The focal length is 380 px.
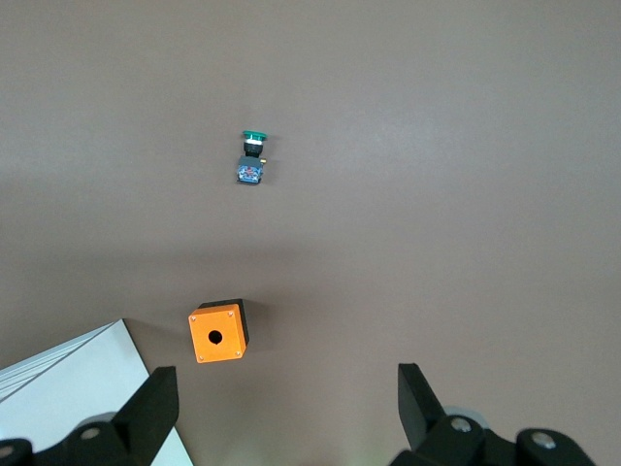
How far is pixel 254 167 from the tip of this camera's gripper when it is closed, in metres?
0.45

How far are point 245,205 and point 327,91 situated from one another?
22.1 cm

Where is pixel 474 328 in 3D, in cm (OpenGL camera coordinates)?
(27.4, -15.9, -63.0)

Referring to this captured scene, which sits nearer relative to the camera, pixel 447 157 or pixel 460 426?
pixel 460 426

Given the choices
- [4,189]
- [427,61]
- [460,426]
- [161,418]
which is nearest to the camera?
[460,426]

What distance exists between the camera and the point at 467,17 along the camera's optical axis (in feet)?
1.85

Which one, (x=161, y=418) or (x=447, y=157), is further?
(x=447, y=157)

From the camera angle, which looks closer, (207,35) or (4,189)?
(207,35)

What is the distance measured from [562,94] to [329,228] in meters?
0.42

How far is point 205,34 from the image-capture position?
1.894 feet

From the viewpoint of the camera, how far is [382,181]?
1.972 feet

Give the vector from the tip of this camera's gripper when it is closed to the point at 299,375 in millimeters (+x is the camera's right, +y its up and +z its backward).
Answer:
(-12, -184, -486)

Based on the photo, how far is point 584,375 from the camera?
0.64 m

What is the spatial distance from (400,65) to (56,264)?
2.138 feet

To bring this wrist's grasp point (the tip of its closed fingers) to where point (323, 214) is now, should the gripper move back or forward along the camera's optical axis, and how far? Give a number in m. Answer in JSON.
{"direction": "forward", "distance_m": 0.447}

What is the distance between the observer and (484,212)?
604 mm

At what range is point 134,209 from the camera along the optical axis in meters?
0.62

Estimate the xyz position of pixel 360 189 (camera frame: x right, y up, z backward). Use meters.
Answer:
(0.077, 0.072, -0.604)

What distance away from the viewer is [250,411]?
0.66 meters

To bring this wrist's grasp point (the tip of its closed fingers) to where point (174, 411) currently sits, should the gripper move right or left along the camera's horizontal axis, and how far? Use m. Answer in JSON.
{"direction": "left", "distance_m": 0.043}

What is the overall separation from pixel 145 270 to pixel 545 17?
0.75m

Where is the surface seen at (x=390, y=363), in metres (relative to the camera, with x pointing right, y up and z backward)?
(0.133, -0.221, -0.642)

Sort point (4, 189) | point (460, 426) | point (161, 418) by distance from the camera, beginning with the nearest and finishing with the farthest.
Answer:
1. point (460, 426)
2. point (161, 418)
3. point (4, 189)

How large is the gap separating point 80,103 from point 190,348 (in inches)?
17.34

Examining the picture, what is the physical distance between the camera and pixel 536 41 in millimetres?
566

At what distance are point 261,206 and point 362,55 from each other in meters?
0.28

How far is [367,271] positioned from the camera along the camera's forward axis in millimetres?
621
